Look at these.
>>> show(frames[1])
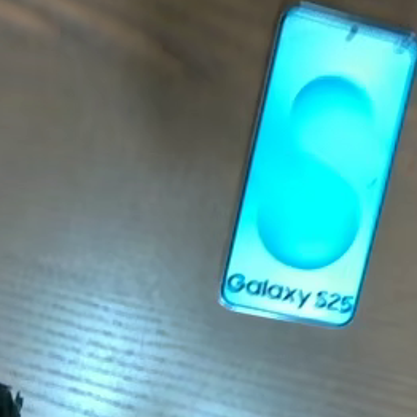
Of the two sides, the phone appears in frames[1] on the right.
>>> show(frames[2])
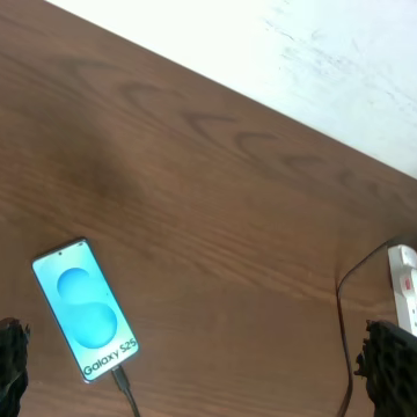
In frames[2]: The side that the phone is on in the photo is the left.
